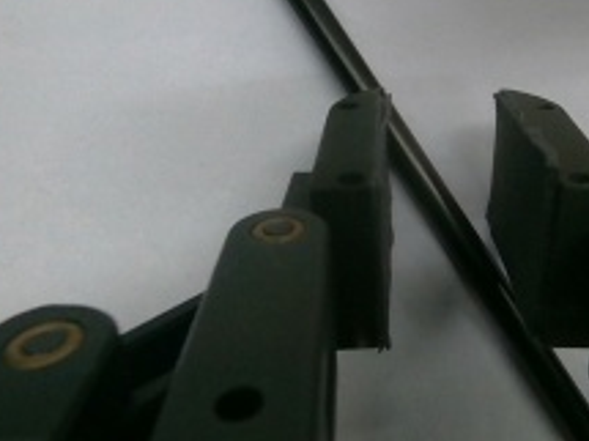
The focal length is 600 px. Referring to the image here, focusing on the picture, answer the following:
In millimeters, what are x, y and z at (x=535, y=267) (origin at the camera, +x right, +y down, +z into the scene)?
(33, 6, 77)

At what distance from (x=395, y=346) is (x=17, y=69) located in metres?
0.085

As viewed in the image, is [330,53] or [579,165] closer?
[579,165]

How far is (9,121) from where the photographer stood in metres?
0.118

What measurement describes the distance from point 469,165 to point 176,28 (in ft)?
0.198

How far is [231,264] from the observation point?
0.230 ft

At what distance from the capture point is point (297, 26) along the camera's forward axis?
0.113 metres

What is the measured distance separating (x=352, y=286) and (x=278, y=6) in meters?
0.061

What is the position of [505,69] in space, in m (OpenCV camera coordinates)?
(0.040, -0.028, 0.106)

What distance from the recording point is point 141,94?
11.6cm

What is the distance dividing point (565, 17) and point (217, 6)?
66mm

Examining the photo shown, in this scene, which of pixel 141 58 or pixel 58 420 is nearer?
pixel 58 420

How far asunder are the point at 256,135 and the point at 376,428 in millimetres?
57

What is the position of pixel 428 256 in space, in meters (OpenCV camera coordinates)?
(0.024, 0.006, 0.106)

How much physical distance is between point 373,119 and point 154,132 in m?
0.045

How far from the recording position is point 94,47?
11.7 centimetres

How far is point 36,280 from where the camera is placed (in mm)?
115

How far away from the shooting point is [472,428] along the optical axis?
0.102 metres

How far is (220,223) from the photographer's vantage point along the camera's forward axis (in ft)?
0.366

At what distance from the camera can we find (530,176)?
0.253ft

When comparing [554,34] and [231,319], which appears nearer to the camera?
[231,319]
